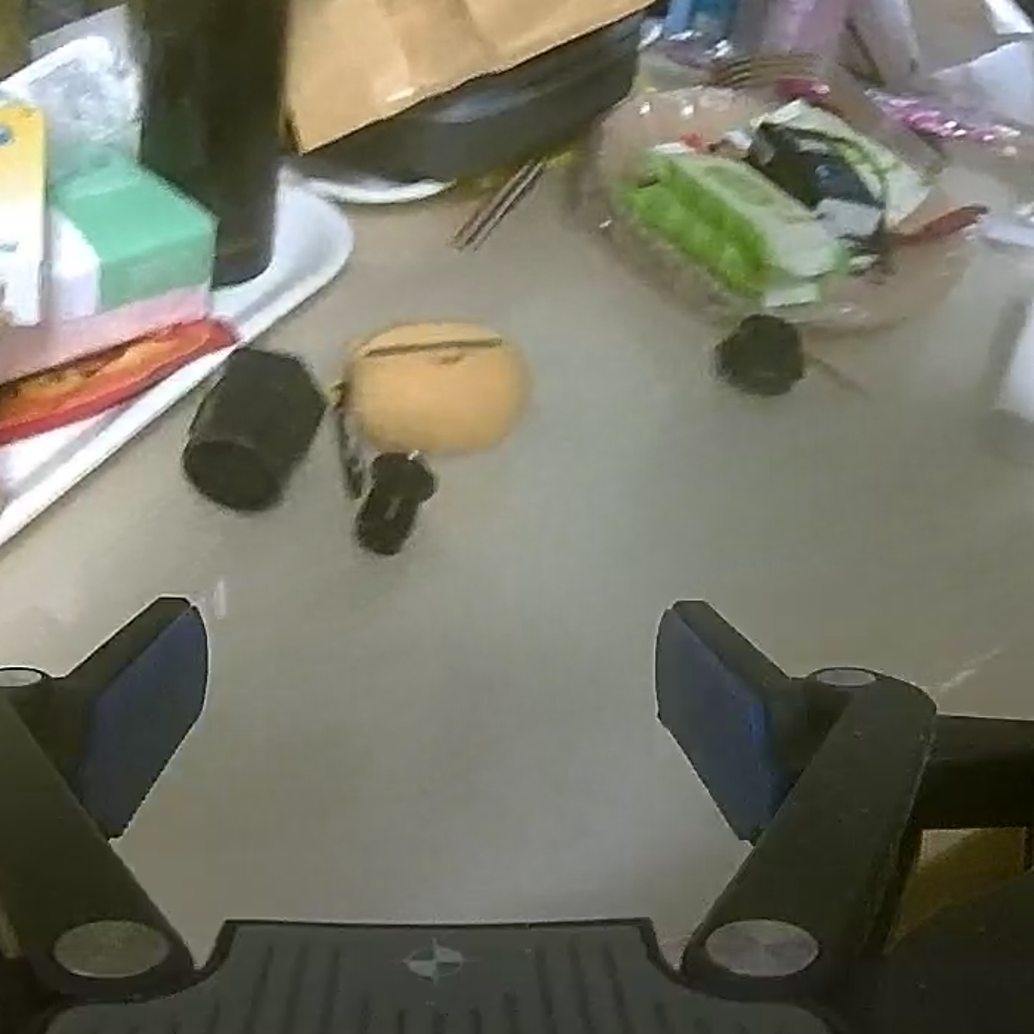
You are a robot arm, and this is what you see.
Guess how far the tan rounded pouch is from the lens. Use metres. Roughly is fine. I'd estimate 0.40 m.
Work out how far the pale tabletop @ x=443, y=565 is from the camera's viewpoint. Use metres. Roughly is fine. Looks like 0.38 m.
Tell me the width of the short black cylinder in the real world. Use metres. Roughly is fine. Close to 0.04 m.
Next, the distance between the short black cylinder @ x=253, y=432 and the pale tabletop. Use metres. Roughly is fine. ~0.08 m
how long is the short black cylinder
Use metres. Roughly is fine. I'd put the short black cylinder at 0.06 m.
